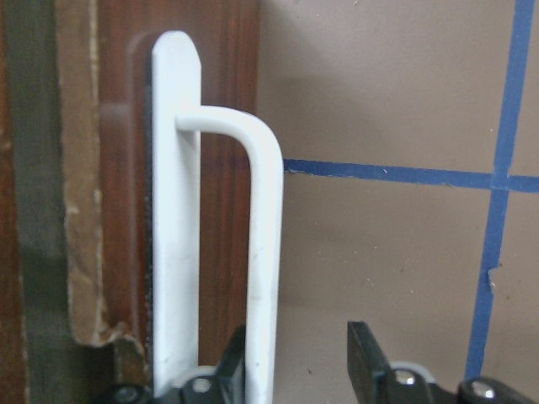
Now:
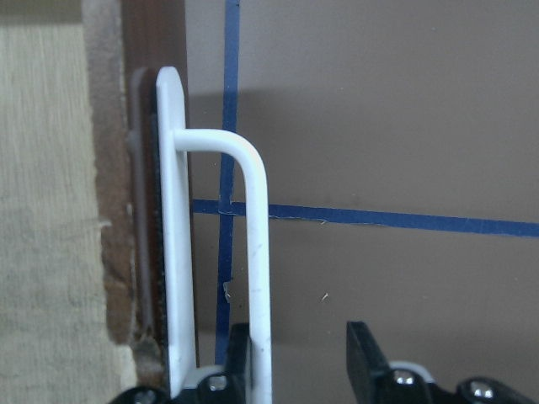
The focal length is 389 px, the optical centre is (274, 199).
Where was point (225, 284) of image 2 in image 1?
[490, 271]
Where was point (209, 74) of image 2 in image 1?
[493, 21]
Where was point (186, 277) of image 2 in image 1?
moved
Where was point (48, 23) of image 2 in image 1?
out of view
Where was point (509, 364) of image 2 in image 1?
out of view
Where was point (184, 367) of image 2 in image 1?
moved
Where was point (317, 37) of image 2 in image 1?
out of view
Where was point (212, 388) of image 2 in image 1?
on the gripper
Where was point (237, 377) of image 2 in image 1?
on the gripper
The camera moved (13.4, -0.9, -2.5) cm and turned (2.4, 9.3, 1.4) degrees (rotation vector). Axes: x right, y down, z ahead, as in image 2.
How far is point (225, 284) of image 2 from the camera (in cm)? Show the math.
Same point in image 1: (490, 271)
Lens distortion: small
Without the rotation = (490, 271) rotated by (-2.4, -9.3, -1.4) degrees = (417, 278)
Parallax in x = 417 − 225 = 192 px
Pixels from centre = 417 − 274 = 143 px
Depth = (focal length × move right − pixels from centre × move ahead) ÷ parallax = (389 × 13.4 − 143 × (-2.5)) ÷ 192 = (5212.6 − (-357.5)) ÷ 192 = 5570.1 ÷ 192 = 29.0 cm
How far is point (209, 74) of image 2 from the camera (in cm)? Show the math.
Same point in image 1: (493, 21)
Lens distortion: small
Without the rotation = (493, 21) rotated by (-2.4, -9.3, -1.4) degrees = (410, 48)
Parallax in x = 410 − 209 = 201 px
Pixels from centre = 410 − 274 = 136 px
Depth = (focal length × move right − pixels from centre × move ahead) ÷ parallax = (389 × 13.4 − 136 × (-2.5)) ÷ 201 = (5212.6 − (-340)) ÷ 201 = 5552.6 ÷ 201 = 27.6 cm
